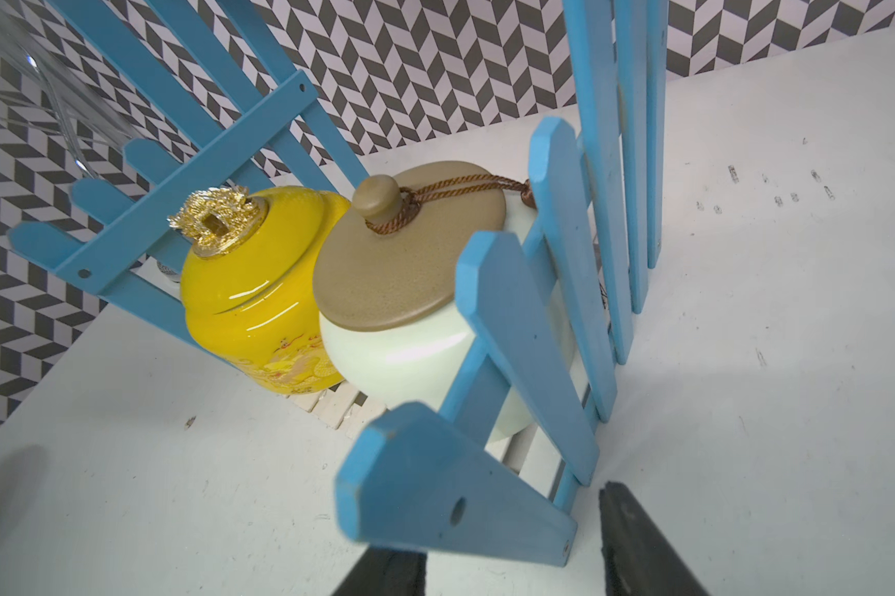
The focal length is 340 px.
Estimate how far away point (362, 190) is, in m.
0.153
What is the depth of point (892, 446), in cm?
16.6
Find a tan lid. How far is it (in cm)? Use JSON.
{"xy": [384, 279], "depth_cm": 14.3}
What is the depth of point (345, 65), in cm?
42.0
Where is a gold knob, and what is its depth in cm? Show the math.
Position in the image: (377, 201)
Edge pixels: (362, 216), (396, 181)
Apparent size = sqrt((396 - 362)^2 + (216 - 181)^2) = 49 px
Actual size ≈ 2.1 cm
Distance from the camera = focal length * actual size / apparent size = 340 * 2.1 / 49 = 14.6 cm
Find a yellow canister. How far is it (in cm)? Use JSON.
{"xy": [246, 292], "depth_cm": 19.8}
